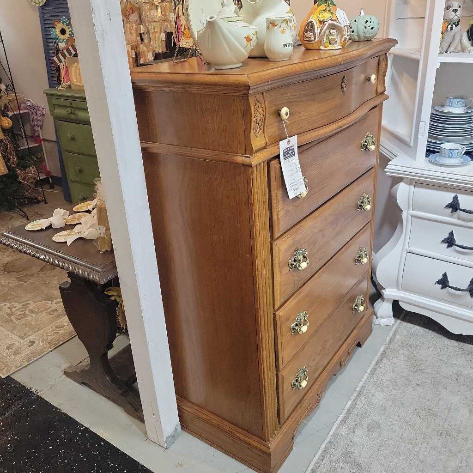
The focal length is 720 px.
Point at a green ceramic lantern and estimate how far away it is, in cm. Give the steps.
Position in the image: (363, 27)
Edges: (350, 37), (377, 18)
Span in the image = sqrt((377 - 350)^2 + (37 - 18)^2) = 33 px
Physical span ≈ 9.3 cm
Depth = focal length * physical span / span in the image = 720 * 9.3 / 33 = 202.9 cm
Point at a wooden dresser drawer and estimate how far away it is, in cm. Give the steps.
Position in the image: (320, 348)
Edges: (279, 414), (367, 279)
Span in the image = sqrt((367 - 279)^2 + (414 - 279)^2) = 161 px
Physical span ≈ 46.4 cm
Depth = focal length * physical span / span in the image = 720 * 46.4 / 161 = 207.5 cm
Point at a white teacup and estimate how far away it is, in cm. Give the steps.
Position in the image: (451, 153)
Edges: (439, 156), (466, 150)
Span in the image = sqrt((466 - 439)^2 + (156 - 150)^2) = 28 px
Physical span ≈ 8.5 cm
Depth = focal length * physical span / span in the image = 720 * 8.5 / 28 = 218.6 cm
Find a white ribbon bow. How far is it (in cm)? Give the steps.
Position in the image: (84, 230)
Edges: (67, 242), (96, 221)
Span in the image = sqrt((96 - 67)^2 + (242 - 221)^2) = 36 px
Physical span ≈ 10.3 cm
Depth = focal length * physical span / span in the image = 720 * 10.3 / 36 = 206.0 cm
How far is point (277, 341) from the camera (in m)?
1.816
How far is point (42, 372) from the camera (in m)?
2.334
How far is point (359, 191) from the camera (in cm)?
208.9
